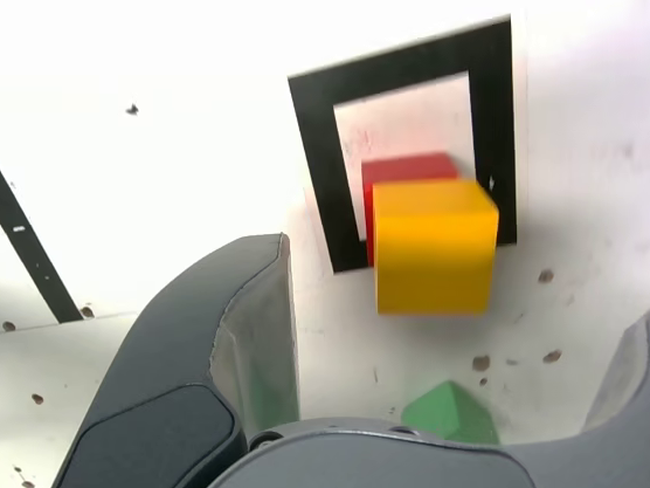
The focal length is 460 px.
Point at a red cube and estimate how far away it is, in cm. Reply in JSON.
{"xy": [409, 172], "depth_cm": 19.9}
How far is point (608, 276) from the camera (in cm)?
23.9
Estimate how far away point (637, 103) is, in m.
0.20
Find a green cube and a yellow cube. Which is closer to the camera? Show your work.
Green cube: pixel (449, 412), depth ≈ 26.6 cm
Yellow cube: pixel (435, 242), depth ≈ 15.7 cm
Comparison: 15.7 < 26.6
Closer to the camera: yellow cube
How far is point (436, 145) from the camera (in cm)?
21.8
